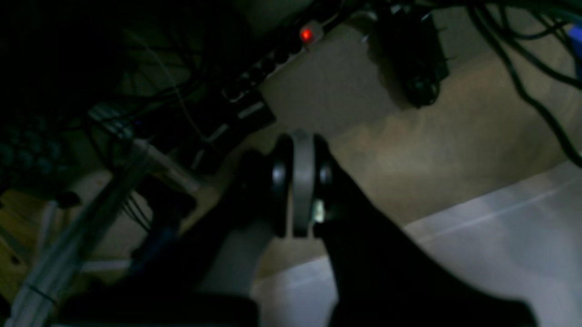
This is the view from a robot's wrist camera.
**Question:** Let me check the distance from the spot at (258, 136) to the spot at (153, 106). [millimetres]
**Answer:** 306mm

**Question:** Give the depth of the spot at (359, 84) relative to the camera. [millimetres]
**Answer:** 700mm

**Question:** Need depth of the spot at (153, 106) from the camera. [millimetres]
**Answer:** 636mm

